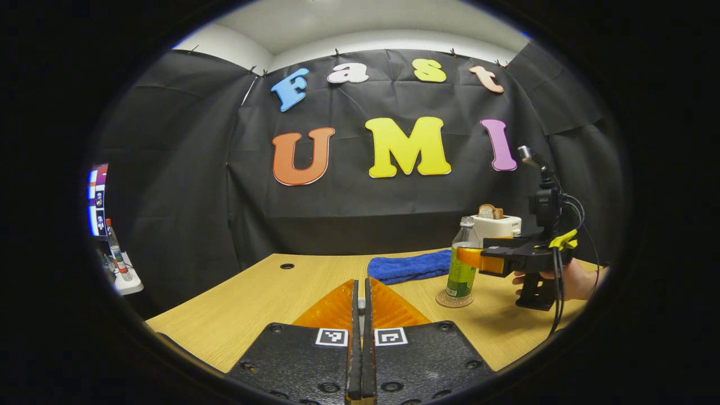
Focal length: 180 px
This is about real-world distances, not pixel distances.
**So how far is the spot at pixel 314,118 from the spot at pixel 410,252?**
775 mm.

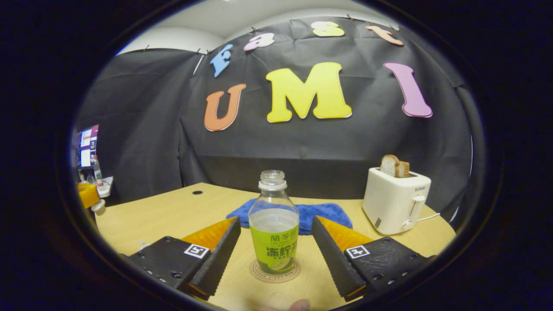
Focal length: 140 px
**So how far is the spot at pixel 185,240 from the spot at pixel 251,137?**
605 mm.

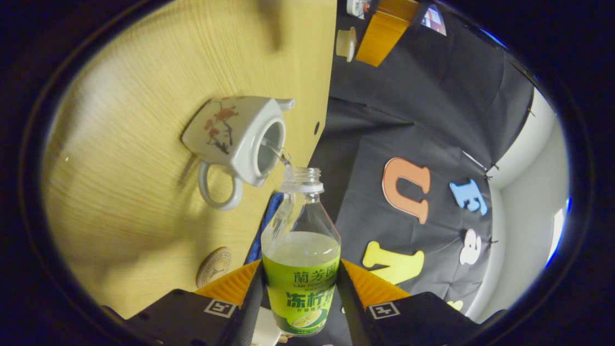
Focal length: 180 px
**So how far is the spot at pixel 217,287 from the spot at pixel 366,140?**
961 mm.

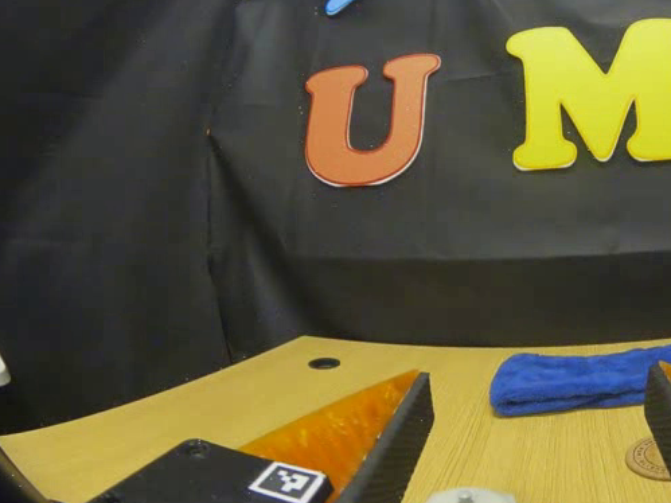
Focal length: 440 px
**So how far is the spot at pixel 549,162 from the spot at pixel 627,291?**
266 mm.

